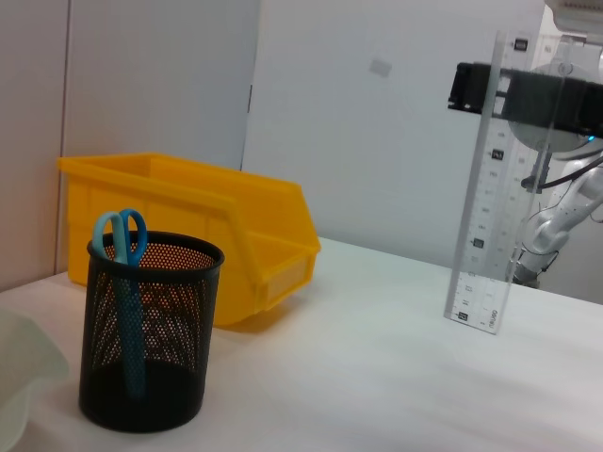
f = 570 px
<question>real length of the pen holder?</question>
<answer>about 12.9 cm</answer>
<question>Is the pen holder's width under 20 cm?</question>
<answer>yep</answer>
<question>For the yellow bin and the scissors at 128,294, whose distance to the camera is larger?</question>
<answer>the yellow bin</answer>
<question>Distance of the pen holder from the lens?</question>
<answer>about 32.8 cm</answer>
